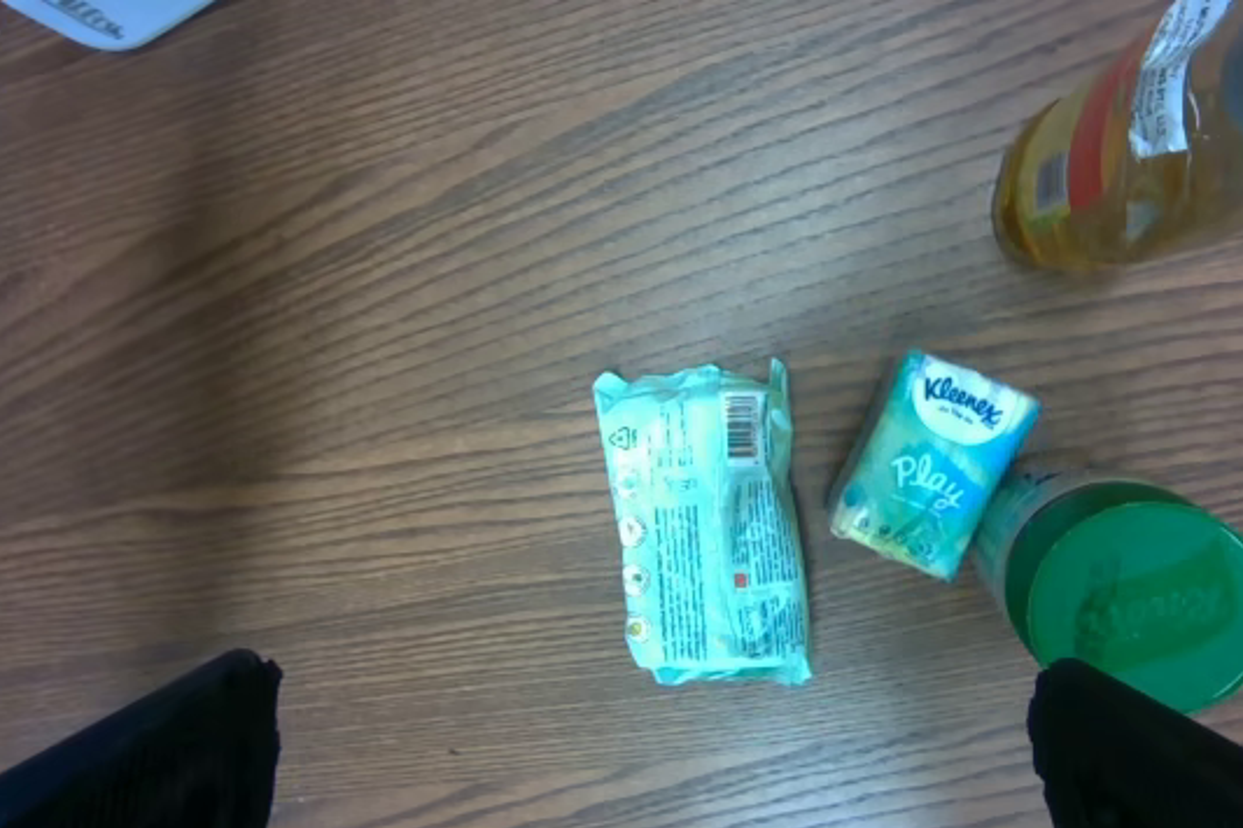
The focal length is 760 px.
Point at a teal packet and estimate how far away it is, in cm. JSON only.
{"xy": [950, 420], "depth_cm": 26.8}
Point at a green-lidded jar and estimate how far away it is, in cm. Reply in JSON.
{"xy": [1127, 581], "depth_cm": 21.3}
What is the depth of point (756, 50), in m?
0.29
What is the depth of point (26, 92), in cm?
34.6
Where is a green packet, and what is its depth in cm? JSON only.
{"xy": [696, 423], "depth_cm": 29.3}
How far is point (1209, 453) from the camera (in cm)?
28.1
